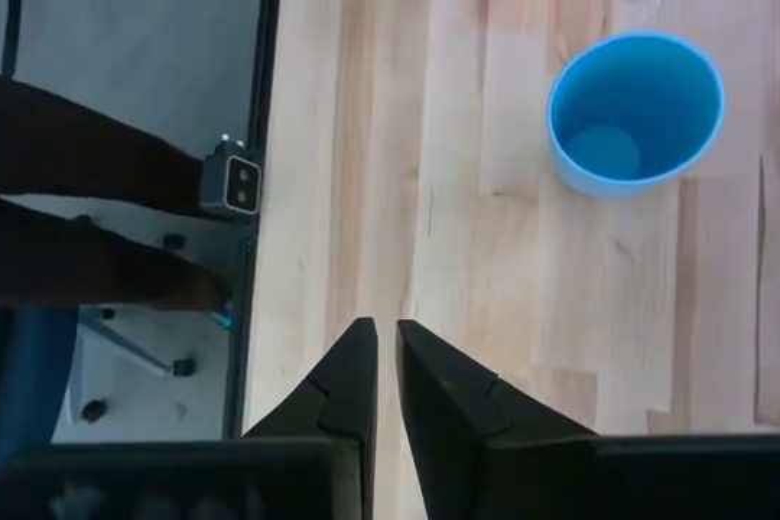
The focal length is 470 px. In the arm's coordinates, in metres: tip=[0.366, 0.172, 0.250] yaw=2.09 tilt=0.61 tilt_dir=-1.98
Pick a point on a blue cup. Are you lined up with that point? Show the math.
Blue cup: pixel (634, 107)
Going straight down, the gripper lands at: (499, 322)
Error right in the image: about 0.090 m
Error up in the image: about 0.137 m
Image right, in the arm's axes = (cos(yaw), sin(yaw)) = (cos(2.09), sin(2.09)) = (-0.496, 0.868)
Image up, in the arm's axes = (-sin(yaw), cos(yaw)) = (-0.868, -0.496)
Move = error right * image right + error up * image up = 0.090 * (-0.496, 0.868) + 0.137 * (-0.868, -0.496) = (-0.164, 0.010) m
Target = tip + move = (0.366, 0.172) + (-0.164, 0.010) = (0.202, 0.182) m
Distance to move = sqrt((-0.164)^2 + 0.010^2) = 0.164 m
Lined up (within 0.02 m)? 0.164 >= 0.02, so no
